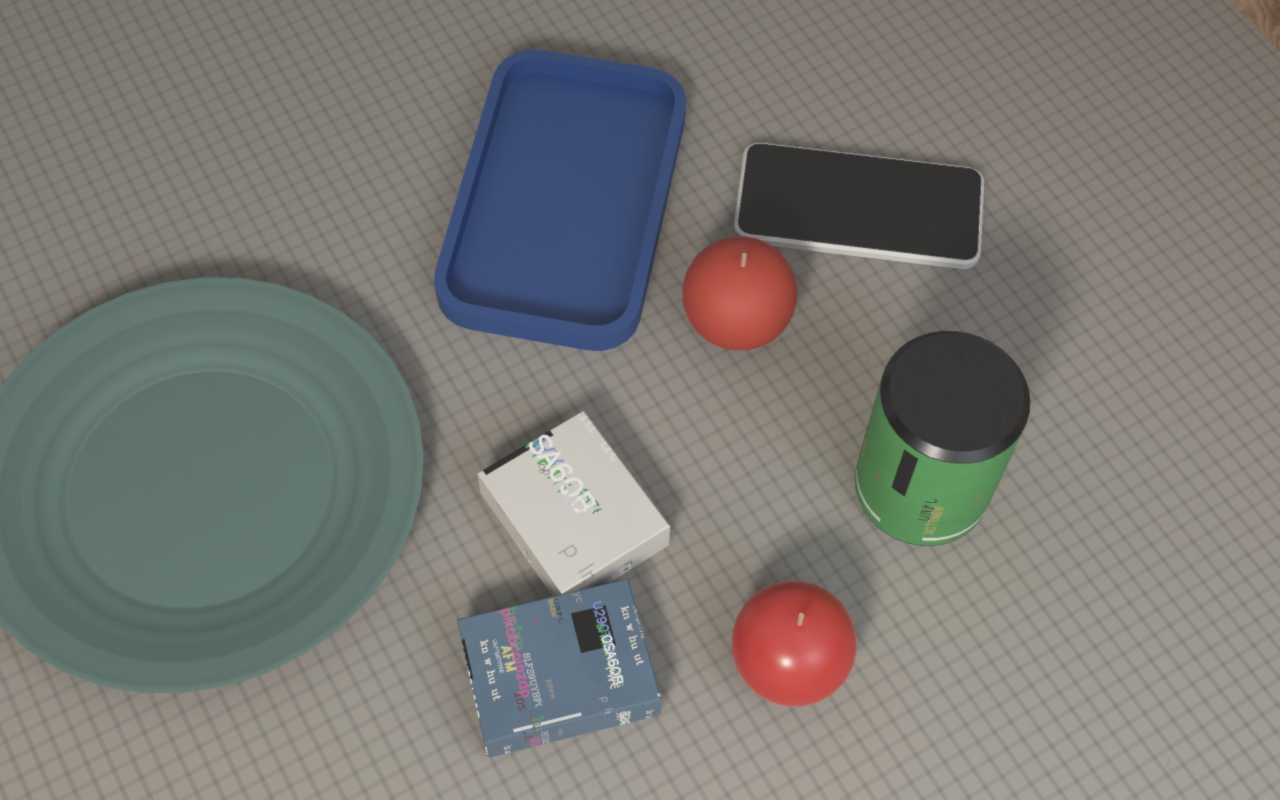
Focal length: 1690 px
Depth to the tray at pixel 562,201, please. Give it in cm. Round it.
101
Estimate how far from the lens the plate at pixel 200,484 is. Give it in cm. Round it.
92
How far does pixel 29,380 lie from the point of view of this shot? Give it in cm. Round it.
93
